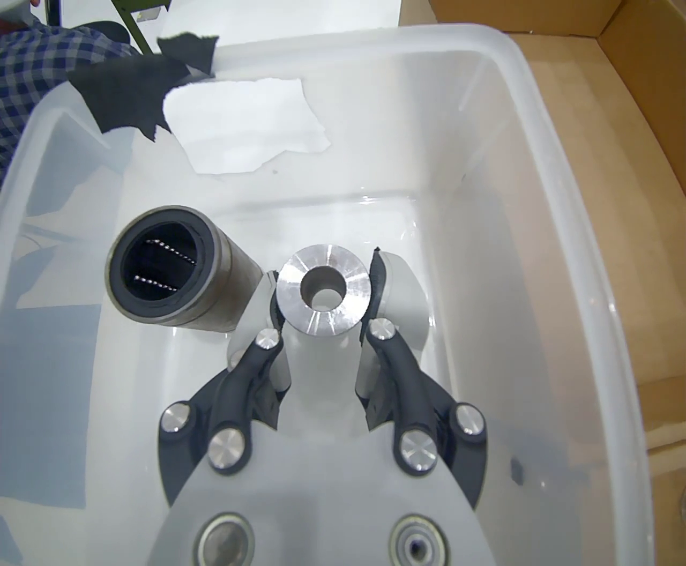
Can you tell if the spot at <537, 428> is more than 4.8 centimeters away from the camera?
=> yep
What distance separates the short silver bushing at <343, 268> from the spot at <406, 32> (cm)? Reply in plain English.
=> It comes to 9.4 centimeters.
Not the pixel distance, the real one: how far is the spot at <538, 432> from the dark-cored linear bearing at <165, 268> (cm)? Reply in plain English.
=> 17.1 centimeters or so.
What's the camera's distance to the short silver bushing at <343, 268> (cm)? Reply in plain English.
=> About 11.0 centimeters from the camera.
camera to the dark-cored linear bearing at <165, 268> distance pls
(Unit: cm) Reply in plain English.
=> The depth is 13.1 centimeters.
which is nearer, the spot at <327, 158> or the spot at <538, 432>
Reply in plain English.
=> the spot at <538, 432>
